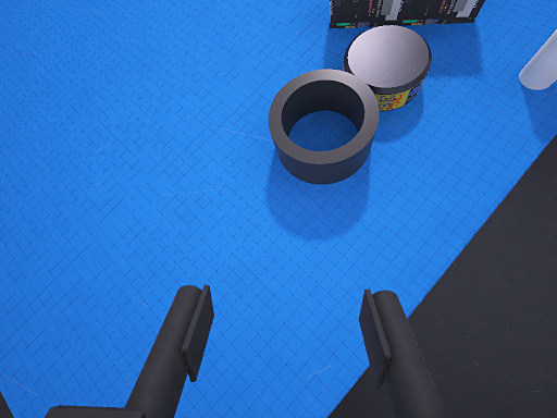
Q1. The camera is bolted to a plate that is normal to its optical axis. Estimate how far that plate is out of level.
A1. 19 deg

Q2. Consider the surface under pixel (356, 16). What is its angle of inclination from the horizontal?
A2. 90 deg

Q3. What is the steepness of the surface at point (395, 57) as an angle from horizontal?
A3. 0 deg

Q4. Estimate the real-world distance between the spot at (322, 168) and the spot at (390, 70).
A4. 12.4 centimeters

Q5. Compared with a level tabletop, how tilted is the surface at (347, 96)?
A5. 90 deg

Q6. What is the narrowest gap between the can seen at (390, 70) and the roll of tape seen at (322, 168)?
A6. 0.4 centimeters

